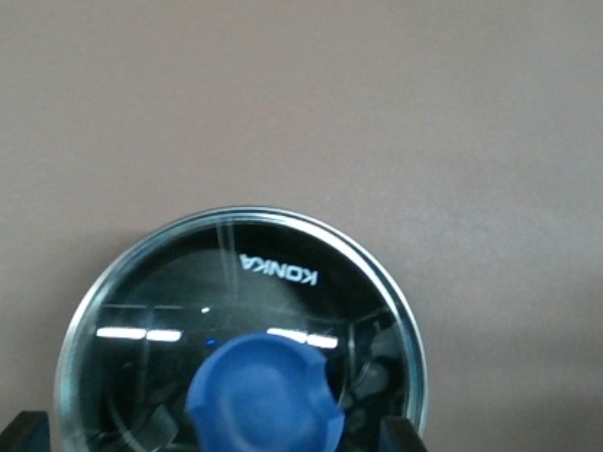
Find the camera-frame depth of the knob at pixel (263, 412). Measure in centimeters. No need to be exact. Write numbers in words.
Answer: Twenty-one centimetres.
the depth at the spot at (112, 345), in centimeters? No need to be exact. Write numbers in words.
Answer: Twenty-five centimetres.
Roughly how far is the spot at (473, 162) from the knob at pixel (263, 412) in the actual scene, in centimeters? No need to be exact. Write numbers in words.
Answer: Twenty-four centimetres.
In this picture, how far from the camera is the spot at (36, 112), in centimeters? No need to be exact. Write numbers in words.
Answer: Thirty-three centimetres.
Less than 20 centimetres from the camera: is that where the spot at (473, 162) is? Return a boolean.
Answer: False
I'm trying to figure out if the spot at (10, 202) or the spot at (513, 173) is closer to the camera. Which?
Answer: The spot at (10, 202).
